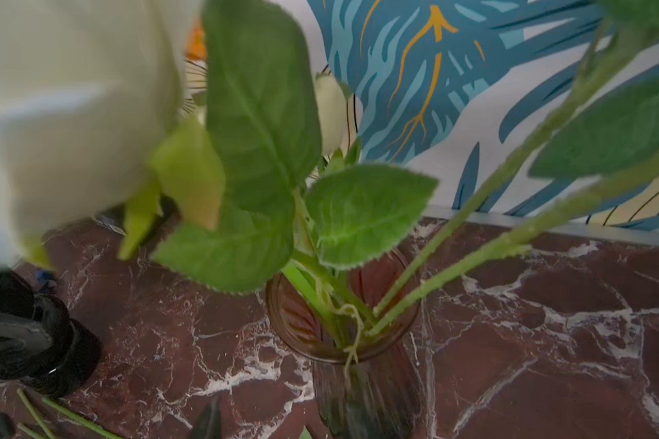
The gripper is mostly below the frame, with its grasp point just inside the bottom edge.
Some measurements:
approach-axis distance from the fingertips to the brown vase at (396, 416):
13.3 cm
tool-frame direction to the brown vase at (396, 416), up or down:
down
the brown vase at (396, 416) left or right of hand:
right
